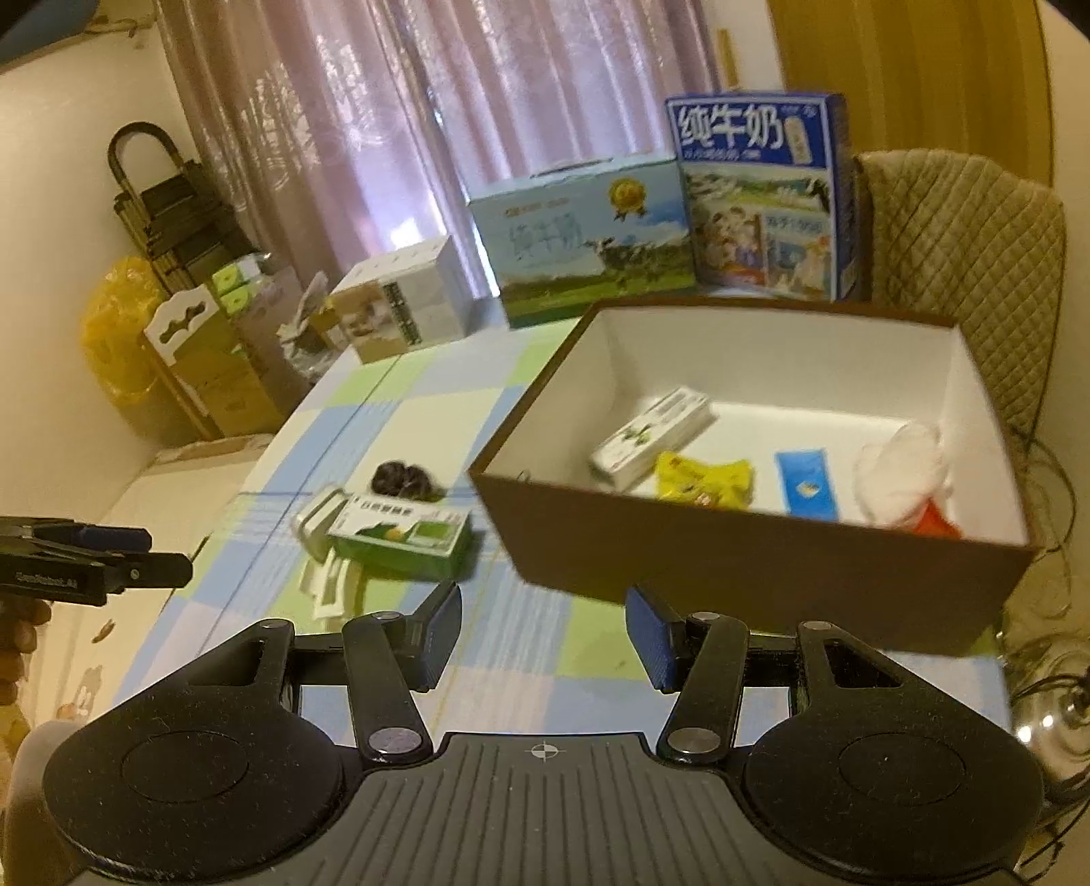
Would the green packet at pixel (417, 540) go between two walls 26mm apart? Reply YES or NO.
NO
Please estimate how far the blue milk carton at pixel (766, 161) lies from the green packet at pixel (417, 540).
579mm
